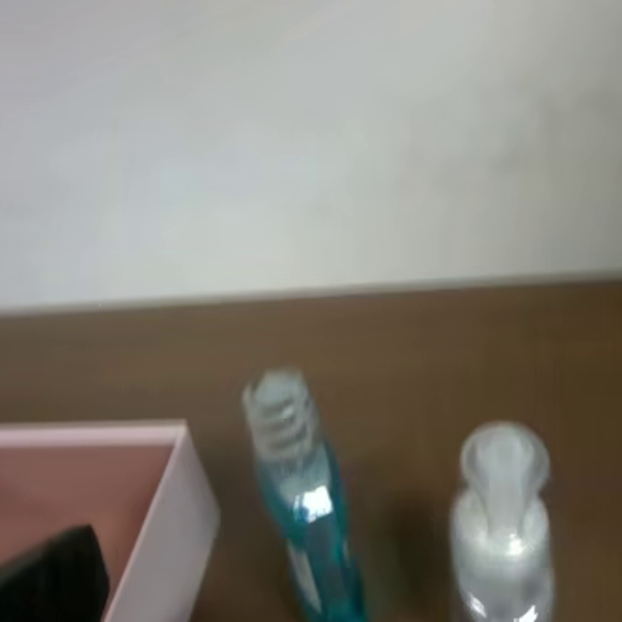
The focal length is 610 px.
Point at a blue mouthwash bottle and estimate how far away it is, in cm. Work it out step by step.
Position in the image: (294, 454)
Opposite edges: (275, 518), (344, 501)
Size in pixels = √((344 - 275)² + (518 - 501)²) = 71 px
Physical size ≈ 3.3 cm
Distance from the camera = focal length · physical size / size in pixels = 610 · 3.3 / 71 = 28.4 cm
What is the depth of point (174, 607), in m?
0.352
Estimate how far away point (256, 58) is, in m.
0.539
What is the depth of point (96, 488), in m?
0.415
